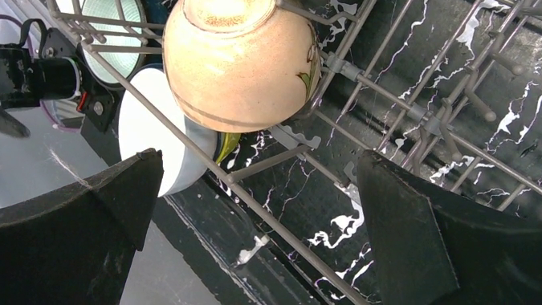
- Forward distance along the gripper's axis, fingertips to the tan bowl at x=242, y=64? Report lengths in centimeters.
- 7.2 cm
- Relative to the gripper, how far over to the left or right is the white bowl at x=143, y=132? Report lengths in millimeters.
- 116 mm left
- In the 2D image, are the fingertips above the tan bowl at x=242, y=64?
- no
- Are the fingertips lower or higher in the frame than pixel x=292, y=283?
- higher
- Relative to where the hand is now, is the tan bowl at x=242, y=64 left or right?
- left
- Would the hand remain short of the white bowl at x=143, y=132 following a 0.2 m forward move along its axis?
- no
